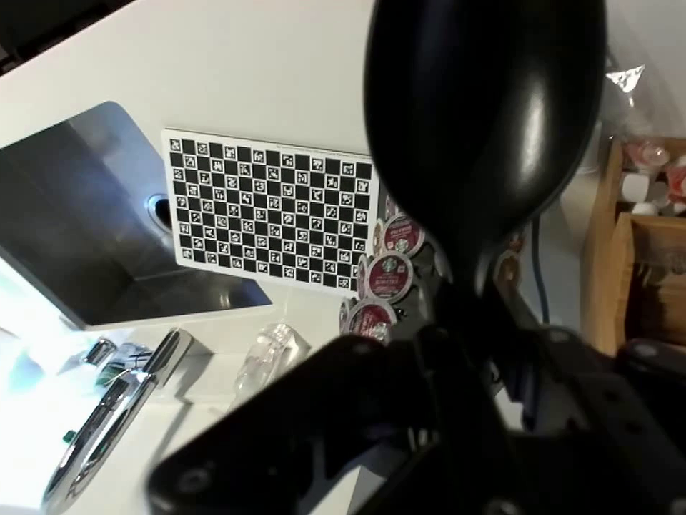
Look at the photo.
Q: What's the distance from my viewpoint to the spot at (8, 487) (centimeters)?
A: 108.5
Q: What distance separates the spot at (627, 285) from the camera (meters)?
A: 0.405
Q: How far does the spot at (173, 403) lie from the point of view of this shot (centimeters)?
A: 111.9
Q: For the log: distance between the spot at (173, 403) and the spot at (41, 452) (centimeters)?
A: 28.5
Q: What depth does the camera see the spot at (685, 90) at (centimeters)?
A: 46.9
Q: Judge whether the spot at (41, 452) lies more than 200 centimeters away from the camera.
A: no
